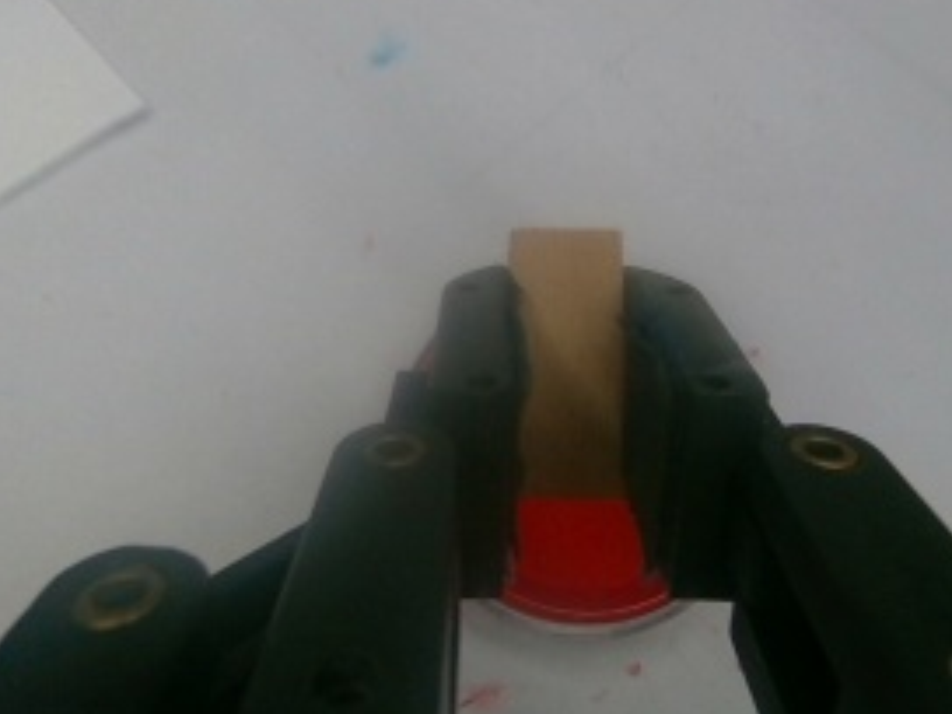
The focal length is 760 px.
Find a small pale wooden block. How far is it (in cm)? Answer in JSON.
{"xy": [561, 260], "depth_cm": 10.5}
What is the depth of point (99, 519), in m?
0.164
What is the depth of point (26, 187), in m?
0.190
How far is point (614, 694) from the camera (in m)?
0.160
